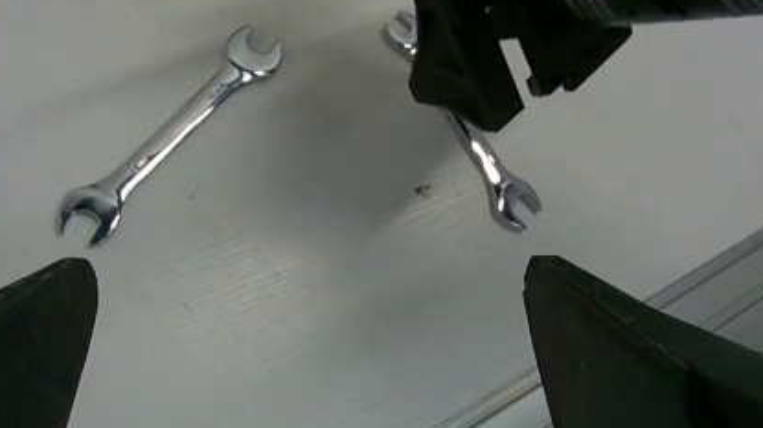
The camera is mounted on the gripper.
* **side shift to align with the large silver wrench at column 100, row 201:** left by 111 mm
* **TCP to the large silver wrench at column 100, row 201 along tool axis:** 140 mm
